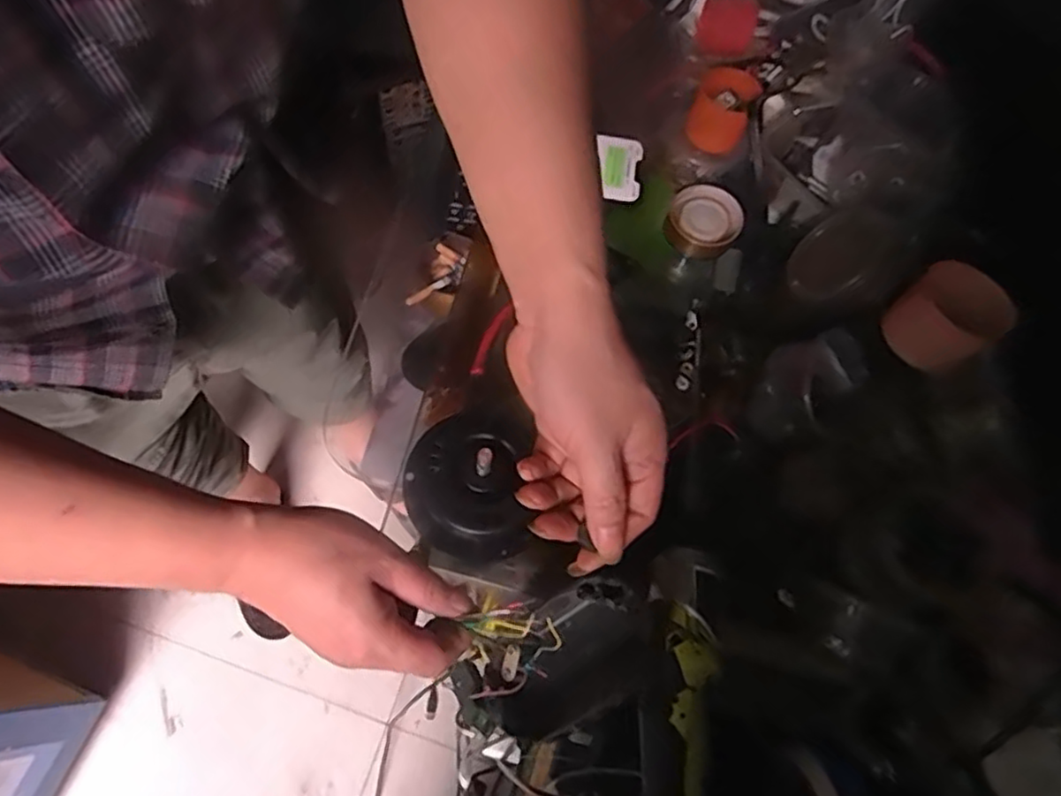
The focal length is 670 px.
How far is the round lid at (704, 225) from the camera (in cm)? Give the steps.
Opposite edges: (664, 221), (745, 221)
Actual span ≈ 7.0 cm
Span in pixels = 745 - 664 = 81 px
Depth = focal length × actual span / span in pixels = 670 × 7.0 / 81 = 57.9 cm
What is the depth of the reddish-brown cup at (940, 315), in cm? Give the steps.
Opposite edges: (905, 363), (991, 278)
Actual span ≈ 8.4 cm
Span in pixels = √((991 - 905)² + (363 - 278)²) = 121 px
Depth = focal length × actual span / span in pixels = 670 × 8.4 / 121 = 46.5 cm
